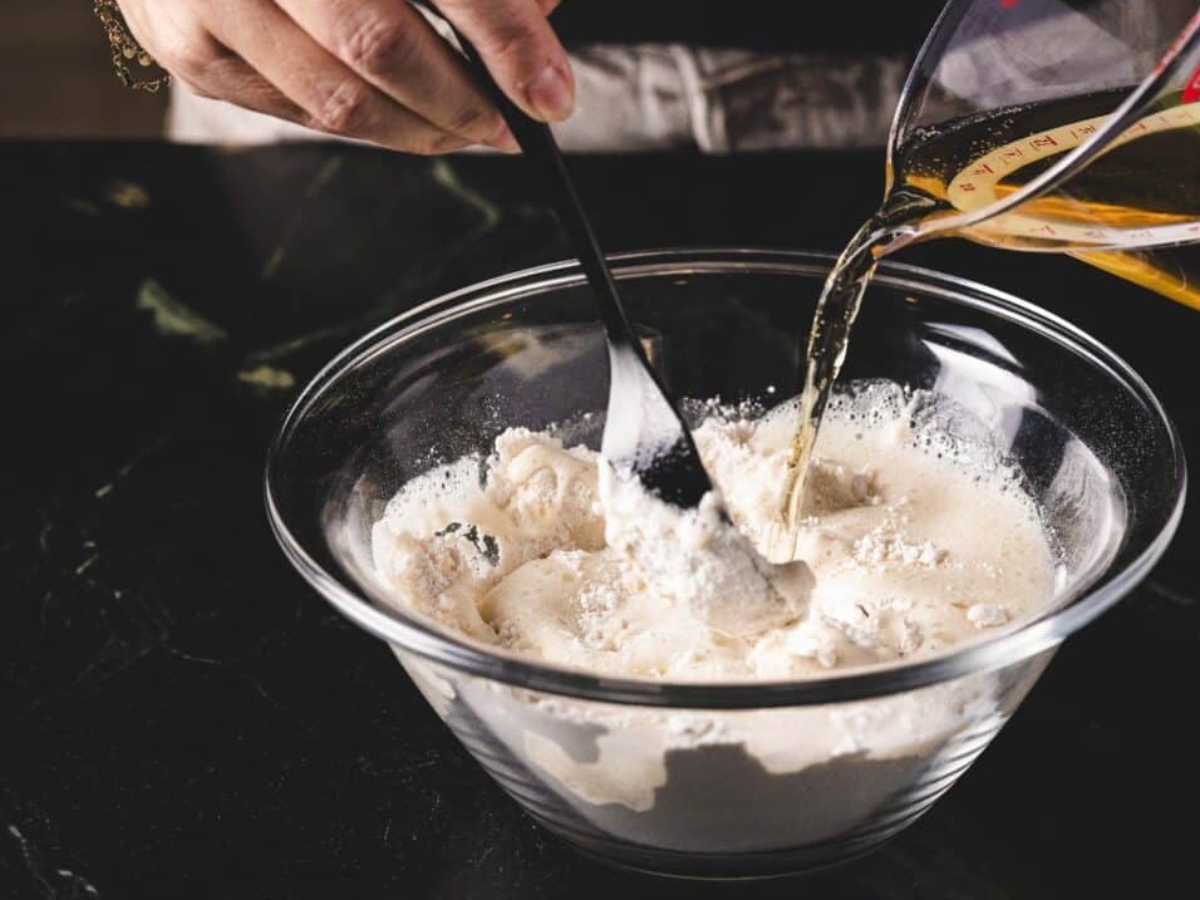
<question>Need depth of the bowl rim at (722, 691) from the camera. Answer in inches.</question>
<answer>21.5in</answer>
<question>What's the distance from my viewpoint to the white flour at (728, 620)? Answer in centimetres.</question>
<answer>63.7cm</answer>
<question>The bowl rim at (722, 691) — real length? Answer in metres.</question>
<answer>0.232m</answer>
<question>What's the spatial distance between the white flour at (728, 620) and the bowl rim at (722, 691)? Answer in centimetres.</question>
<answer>9.0cm</answer>
